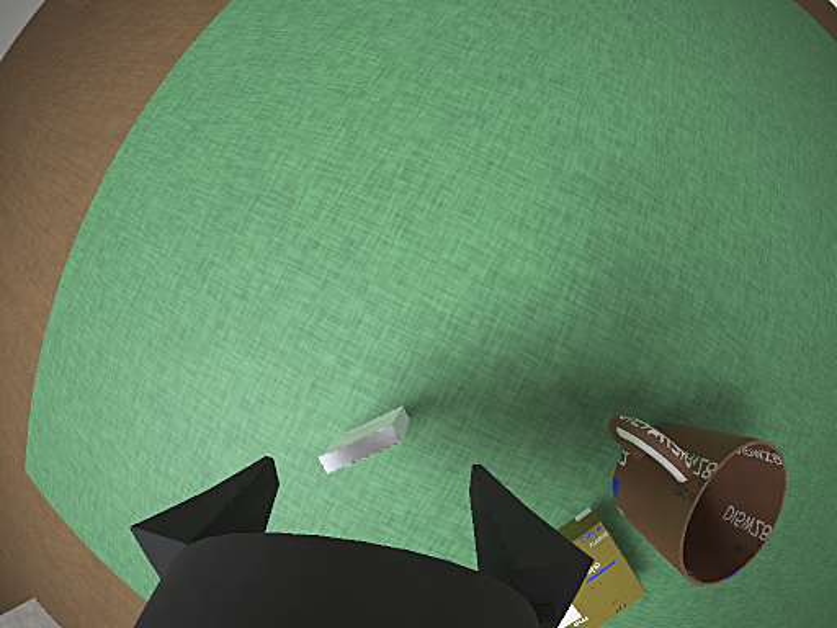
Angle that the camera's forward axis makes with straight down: 6°
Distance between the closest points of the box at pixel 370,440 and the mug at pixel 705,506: 95 millimetres
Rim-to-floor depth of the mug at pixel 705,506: 73 millimetres
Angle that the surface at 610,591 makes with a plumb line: 90°
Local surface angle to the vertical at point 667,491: 2°
